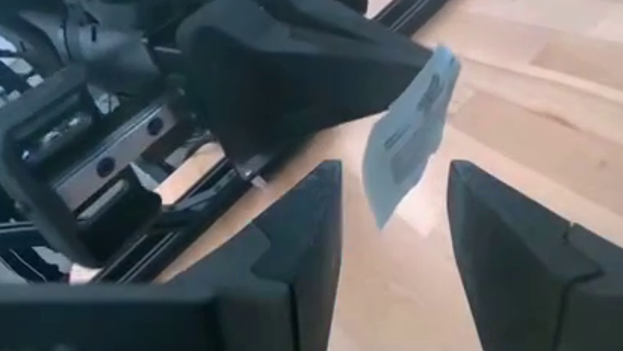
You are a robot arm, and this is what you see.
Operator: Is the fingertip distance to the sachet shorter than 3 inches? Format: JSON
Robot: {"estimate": true}
